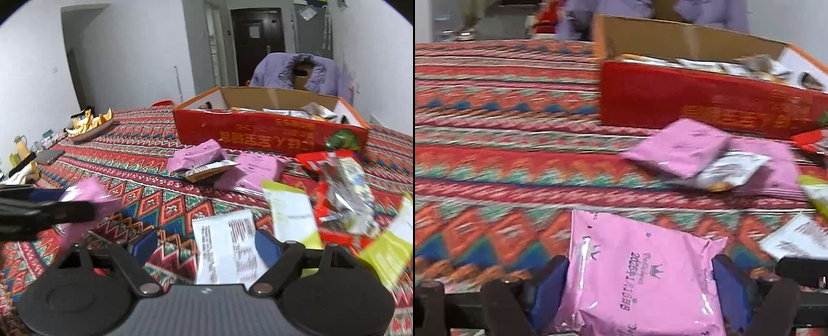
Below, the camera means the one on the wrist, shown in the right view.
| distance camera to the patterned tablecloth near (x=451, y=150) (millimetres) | 309 |
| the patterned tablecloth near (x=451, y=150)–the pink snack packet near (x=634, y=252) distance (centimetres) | 23.1 |
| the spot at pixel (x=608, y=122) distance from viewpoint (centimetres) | 37.1 |
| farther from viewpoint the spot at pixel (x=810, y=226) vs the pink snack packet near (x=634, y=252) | spot at pixel (x=810, y=226) |
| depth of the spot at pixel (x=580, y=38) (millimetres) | 1259 |
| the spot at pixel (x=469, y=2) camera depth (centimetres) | 323.4 |
